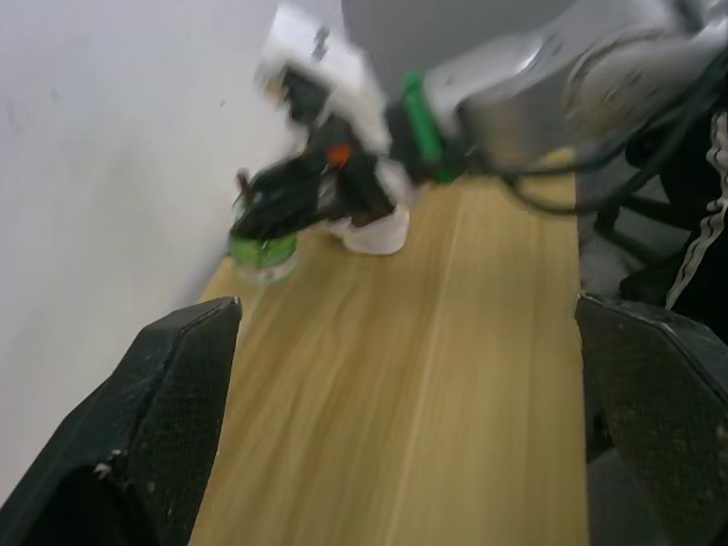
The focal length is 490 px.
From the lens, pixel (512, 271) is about 0.375 m away.
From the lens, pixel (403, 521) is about 0.258 m away.
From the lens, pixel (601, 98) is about 0.238 m away.
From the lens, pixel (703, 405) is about 0.065 m away.
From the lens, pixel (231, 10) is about 0.395 m away.
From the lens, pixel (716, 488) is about 0.063 m away.
